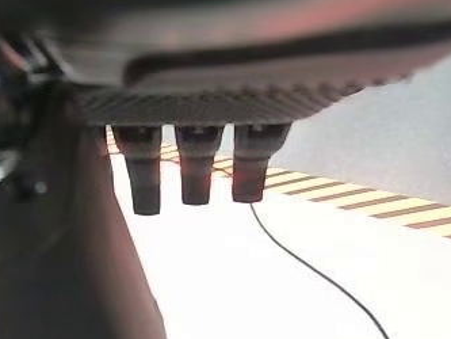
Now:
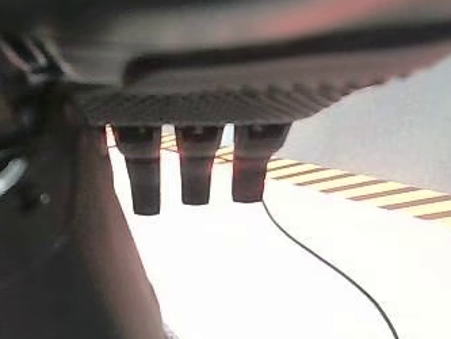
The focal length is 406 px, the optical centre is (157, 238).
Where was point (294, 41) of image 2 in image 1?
on the gripper
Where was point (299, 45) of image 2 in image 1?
on the gripper
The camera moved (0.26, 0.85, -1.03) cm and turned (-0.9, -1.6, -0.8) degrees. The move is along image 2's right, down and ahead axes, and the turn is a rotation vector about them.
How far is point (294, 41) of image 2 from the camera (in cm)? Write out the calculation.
Match in image 1: it moves with the camera, so can't triangulate
Depth: about 6.3 cm
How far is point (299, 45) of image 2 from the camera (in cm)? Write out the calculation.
Match in image 1: it moves with the camera, so can't triangulate
Depth: about 6.4 cm
